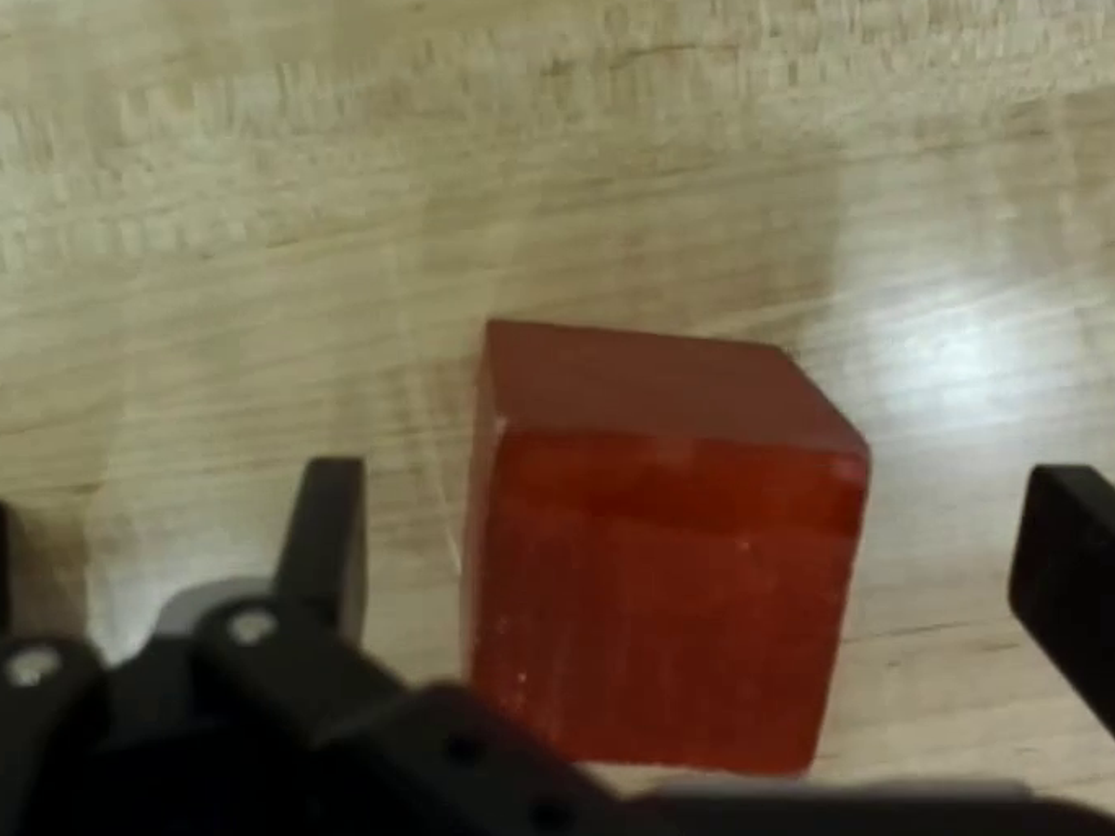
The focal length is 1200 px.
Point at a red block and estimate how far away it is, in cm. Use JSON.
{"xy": [665, 484], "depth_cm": 15.3}
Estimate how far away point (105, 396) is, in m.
0.20
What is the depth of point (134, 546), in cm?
21.4
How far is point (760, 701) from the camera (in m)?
0.16
